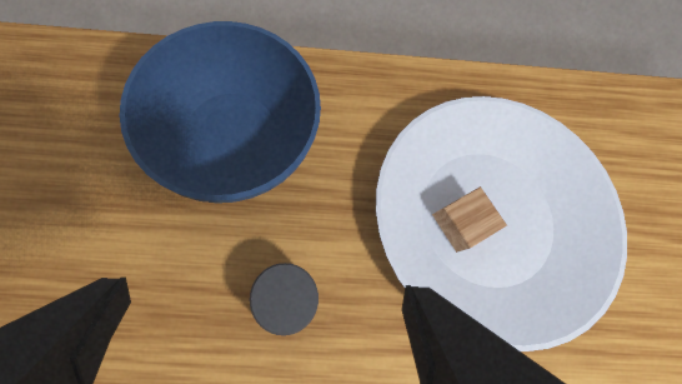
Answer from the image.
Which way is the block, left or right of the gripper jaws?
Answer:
Right.
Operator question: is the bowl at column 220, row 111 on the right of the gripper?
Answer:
No.
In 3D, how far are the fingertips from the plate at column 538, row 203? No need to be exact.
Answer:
0.24 metres.
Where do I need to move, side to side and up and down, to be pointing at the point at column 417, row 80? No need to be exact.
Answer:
0.09 metres to the right, 0.00 metres up.
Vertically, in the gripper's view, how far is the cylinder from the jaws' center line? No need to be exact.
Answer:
0.08 metres down.
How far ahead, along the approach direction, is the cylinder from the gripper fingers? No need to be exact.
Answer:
0.08 metres.
